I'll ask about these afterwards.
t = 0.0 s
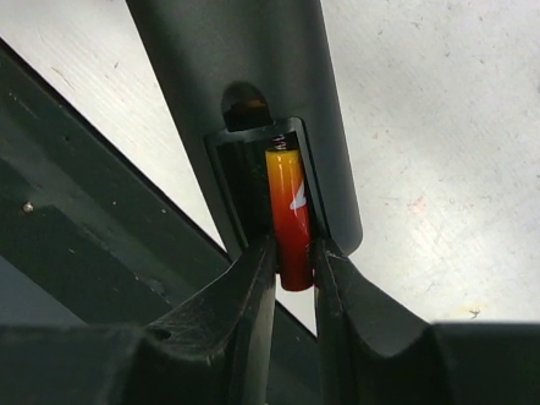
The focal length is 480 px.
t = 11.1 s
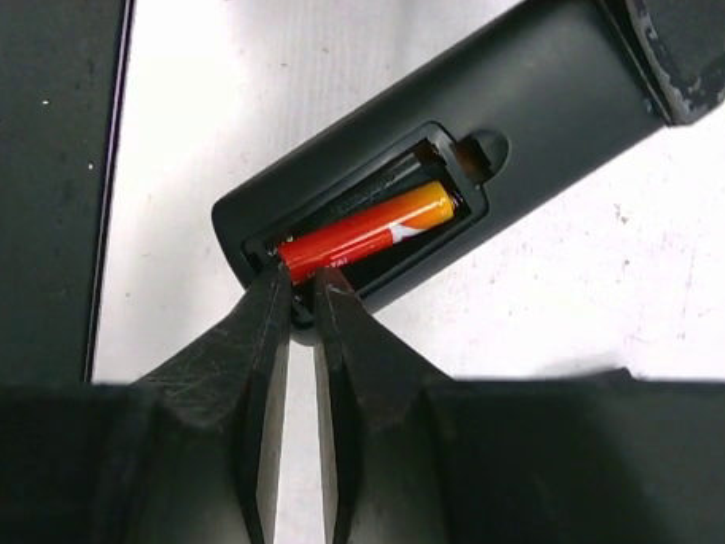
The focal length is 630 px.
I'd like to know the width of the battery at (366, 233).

1.0 cm

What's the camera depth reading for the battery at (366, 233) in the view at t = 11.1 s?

14.6 cm

